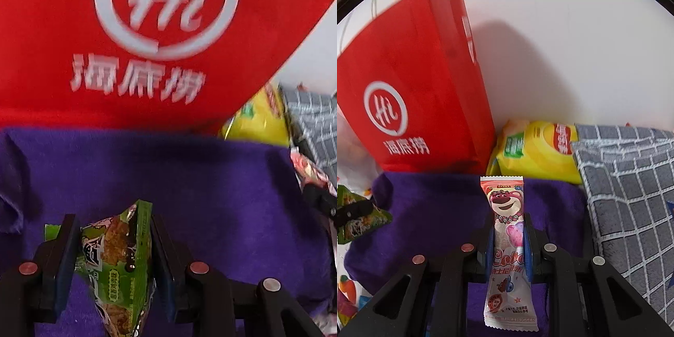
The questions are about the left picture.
Looking at the green snack packet at pixel (119, 274) and the point at (186, 229), the camera sits closer to the green snack packet at pixel (119, 274).
The purple towel at pixel (217, 197) and the point at (146, 115) are 4.5 in apart.
The photo places the point at (307, 247) at a depth of 10.0 in.
The purple towel at pixel (217, 197) appears at a camera distance of 9.9 in.
Taking depth into account, the green snack packet at pixel (119, 274) and the red paper bag at pixel (157, 13) are 5.1 in apart.
